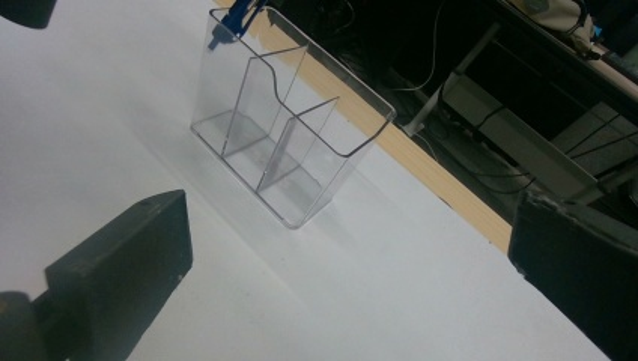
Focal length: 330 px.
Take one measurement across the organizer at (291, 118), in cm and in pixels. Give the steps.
Actual span ~ 11.3 cm
Edge pixels: (224, 160), (319, 47)
Span in pixels = sqrt((319 - 224)**2 + (160 - 47)**2) = 148 px
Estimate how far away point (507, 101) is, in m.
1.612
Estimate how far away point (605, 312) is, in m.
0.064
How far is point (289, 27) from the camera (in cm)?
24.3
